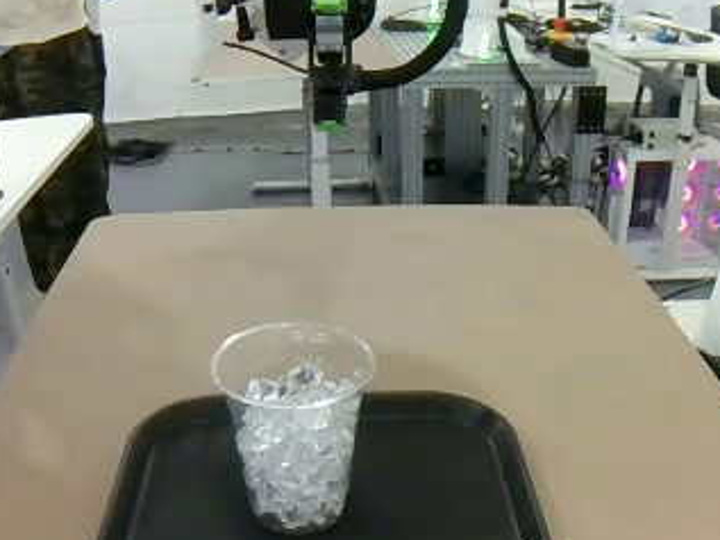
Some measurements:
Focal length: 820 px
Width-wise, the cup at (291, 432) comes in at 7.2 centimeters.
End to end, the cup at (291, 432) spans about 12.0 centimeters.
